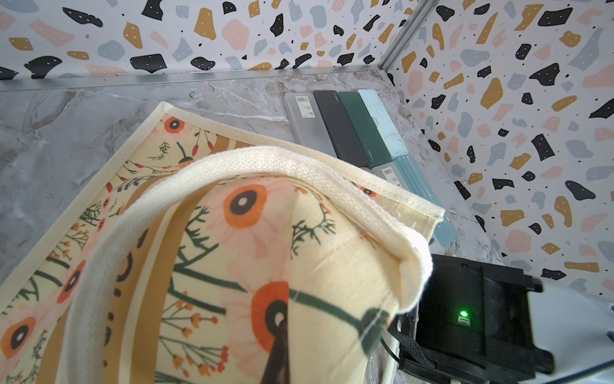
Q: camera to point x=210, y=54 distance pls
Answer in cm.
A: About 48.3 centimeters.
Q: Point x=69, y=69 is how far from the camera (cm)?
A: About 38.2 centimeters.
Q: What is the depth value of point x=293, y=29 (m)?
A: About 0.531 meters.
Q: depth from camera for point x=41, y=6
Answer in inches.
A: About 12.3 inches.
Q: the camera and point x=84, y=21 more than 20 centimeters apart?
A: Yes.
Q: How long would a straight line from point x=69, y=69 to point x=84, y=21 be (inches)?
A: About 3.5 inches.
